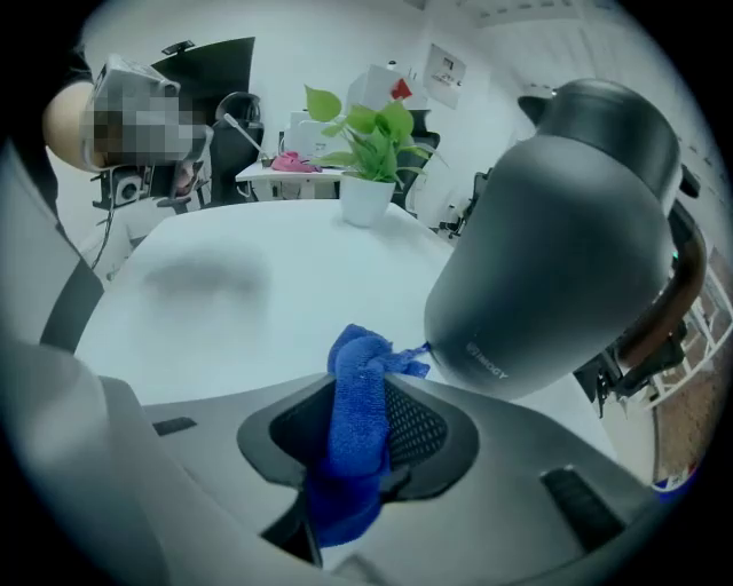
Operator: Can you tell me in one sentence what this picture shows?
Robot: A gripper holds a blue cloth over a white table, with a dark jug close by and a potted plant further back.
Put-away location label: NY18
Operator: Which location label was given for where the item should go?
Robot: NY18
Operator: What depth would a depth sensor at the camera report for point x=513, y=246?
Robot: Approximately 67 millimeters
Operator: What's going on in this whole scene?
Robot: In an office-like room, a gripper is holding a blue cloth at a white table. A dark jug looms on the right and a leafy plant in a white pot stands toward the far edge. Behind the table are chairs, another desk with something pink on it, and a dark screen.
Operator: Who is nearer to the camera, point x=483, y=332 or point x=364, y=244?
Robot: Point x=483, y=332
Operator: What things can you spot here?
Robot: Blue cloth, dark jug, potted plant, white table, office chairs, monitor
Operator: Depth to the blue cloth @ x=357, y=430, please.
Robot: Approximately 78 millimeters
